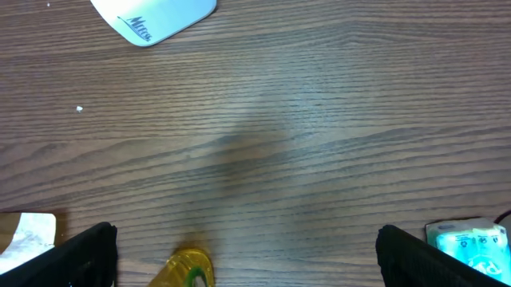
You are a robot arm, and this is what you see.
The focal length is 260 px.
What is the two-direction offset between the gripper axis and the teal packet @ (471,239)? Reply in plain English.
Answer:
Relative to where the gripper currently aims, the teal packet @ (471,239) lies 17.5 centimeters to the right and 8.6 centimeters down.
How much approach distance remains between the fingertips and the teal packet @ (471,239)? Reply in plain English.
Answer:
Counting only the direction the gripper points, the teal packet @ (471,239) is ahead of the jaw tips by 8.4 centimeters.
